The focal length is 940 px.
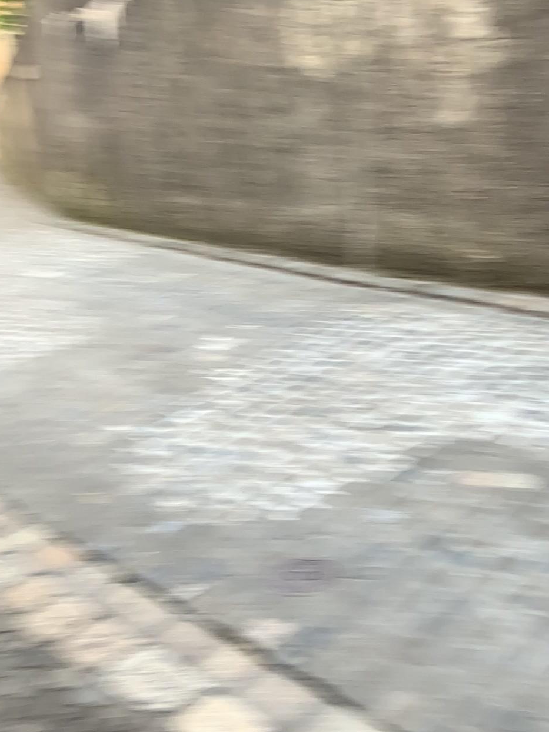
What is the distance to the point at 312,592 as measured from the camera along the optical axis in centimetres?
239

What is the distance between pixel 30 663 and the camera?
2239 mm

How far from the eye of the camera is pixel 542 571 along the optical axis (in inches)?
91.7

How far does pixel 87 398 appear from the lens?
4.05m

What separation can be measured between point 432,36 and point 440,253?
106 cm

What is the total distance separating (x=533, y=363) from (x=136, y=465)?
1.59 metres

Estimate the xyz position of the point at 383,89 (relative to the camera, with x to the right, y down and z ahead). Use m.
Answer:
(0.57, -1.44, 4.94)

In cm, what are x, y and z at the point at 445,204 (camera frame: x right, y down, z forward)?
(87, -82, 479)

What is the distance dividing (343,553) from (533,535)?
51 centimetres

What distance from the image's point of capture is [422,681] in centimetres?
200

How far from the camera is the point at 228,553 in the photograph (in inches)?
104

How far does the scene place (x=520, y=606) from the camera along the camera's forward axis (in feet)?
7.23

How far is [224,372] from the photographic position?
13.4 ft

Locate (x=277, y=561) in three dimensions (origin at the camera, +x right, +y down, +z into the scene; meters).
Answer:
(0.01, 0.54, 2.56)

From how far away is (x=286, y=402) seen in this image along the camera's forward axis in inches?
144

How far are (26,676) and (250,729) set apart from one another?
60 cm
